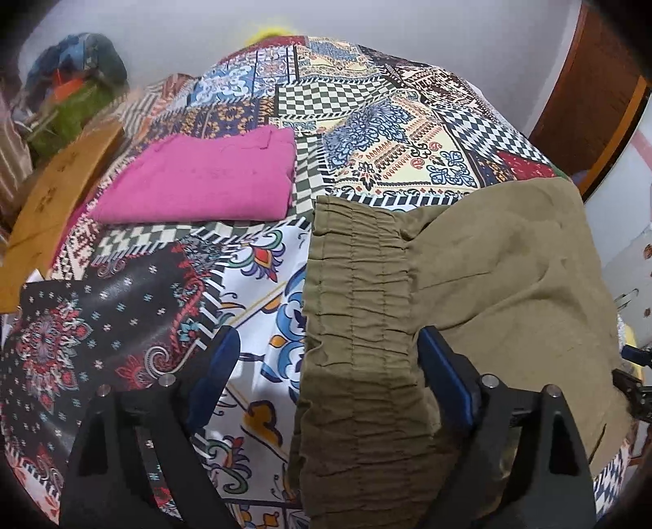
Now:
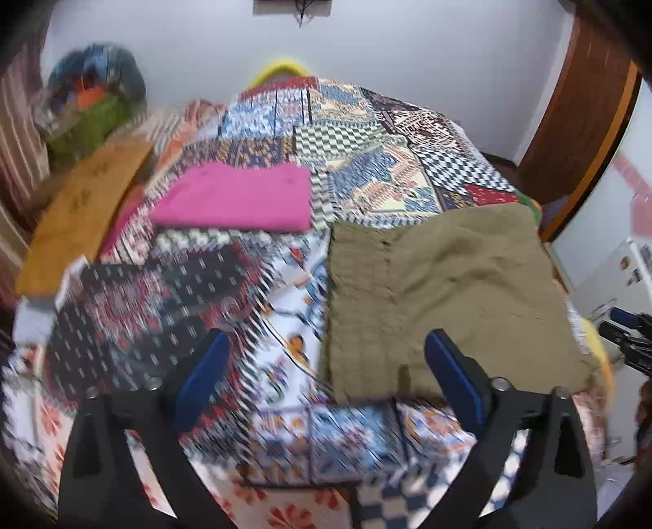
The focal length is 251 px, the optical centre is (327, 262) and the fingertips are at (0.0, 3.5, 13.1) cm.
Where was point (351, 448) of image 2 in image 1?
out of view
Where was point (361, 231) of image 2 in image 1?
[361, 213]
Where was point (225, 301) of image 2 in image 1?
[149, 343]
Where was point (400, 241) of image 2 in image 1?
[430, 232]
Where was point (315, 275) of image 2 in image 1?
[288, 292]
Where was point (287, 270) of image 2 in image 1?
[245, 285]
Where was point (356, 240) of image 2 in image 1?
[353, 229]
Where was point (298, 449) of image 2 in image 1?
out of view
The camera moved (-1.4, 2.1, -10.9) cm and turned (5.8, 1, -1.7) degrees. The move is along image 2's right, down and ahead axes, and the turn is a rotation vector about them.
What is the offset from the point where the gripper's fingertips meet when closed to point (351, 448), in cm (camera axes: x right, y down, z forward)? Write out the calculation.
Same point in image 1: out of view, so can't triangulate
Estimated depth ≈ 13.9 cm
Right of the camera ≈ 1.6 cm
Down from the camera ≈ 13.0 cm
From the fingertips = (right, down, depth) − fingertips = (1.6, 13.0, 13.9) − (0.0, 3.5, 13.1) = (1.6, 9.5, 0.8) cm
Would the fingertips close on that exact spot? no
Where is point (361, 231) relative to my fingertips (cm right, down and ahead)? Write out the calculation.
Same point in image 1: (361, 213)
Lens distortion: small
Without the rotation = (361, 213) rotated by (-5.8, -1, 1.7) degrees = (357, 240)
Disparity in y = 240 − 231 = 9 px, too small to triangulate
Estimated depth ≈ 26.7 cm
Right of the camera = (x − centre x) × depth / focal length = (361 − 327) × 26.7 / 251 = 3.6 cm
Down from the camera = (y − centre y) × depth / focal length = (231 − 262) × 26.7 / 251 = -3.3 cm
From the fingertips = (right, down, depth) − fingertips = (3.6, -3.3, 26.7) − (0.0, 3.5, 13.1) = (3.6, -6.8, 13.6) cm
Would the fingertips close on that exact spot? no
